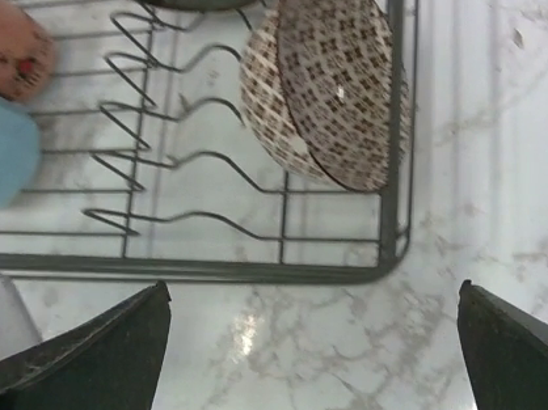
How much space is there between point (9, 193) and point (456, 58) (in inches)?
12.65

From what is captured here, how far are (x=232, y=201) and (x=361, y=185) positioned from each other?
0.117m

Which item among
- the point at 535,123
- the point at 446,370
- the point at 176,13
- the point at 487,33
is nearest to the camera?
the point at 446,370

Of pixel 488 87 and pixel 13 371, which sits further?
pixel 488 87

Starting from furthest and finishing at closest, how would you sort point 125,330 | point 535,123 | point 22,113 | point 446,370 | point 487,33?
point 22,113
point 487,33
point 535,123
point 446,370
point 125,330

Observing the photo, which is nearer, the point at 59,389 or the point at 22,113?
the point at 59,389

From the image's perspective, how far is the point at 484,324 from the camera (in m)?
0.121

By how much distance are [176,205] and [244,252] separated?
2.46 inches

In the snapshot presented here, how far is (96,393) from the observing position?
104mm

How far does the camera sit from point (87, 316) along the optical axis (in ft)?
1.201

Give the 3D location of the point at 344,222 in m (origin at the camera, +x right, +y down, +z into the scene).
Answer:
(0.046, 0.011, 0.330)

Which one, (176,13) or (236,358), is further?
(176,13)

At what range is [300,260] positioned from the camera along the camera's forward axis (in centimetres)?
33.2

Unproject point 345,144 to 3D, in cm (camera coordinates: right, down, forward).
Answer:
(4.4, -3.6, 31.0)

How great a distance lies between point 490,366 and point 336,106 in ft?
0.741

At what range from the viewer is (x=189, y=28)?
1.319 feet

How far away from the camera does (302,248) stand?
0.334 metres

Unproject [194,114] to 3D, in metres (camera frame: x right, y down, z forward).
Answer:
(-0.057, -0.065, 0.382)

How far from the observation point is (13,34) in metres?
0.367

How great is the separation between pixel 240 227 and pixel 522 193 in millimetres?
183

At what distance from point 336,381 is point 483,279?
109mm

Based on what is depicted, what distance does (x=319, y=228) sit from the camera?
0.334 m

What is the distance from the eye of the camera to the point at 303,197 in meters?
0.342
